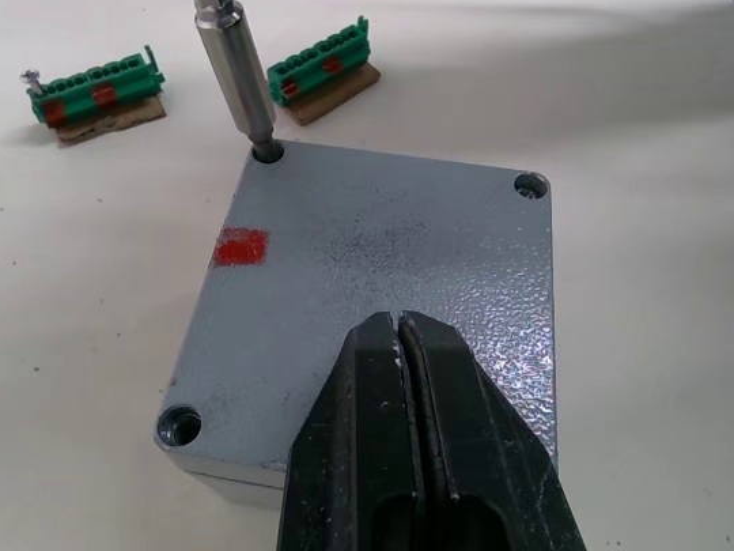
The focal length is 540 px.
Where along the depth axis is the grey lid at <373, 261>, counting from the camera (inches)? 4.4 in
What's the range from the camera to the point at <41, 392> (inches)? 5.9 in
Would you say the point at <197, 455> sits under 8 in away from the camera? yes
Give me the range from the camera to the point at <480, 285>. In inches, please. 4.3 in
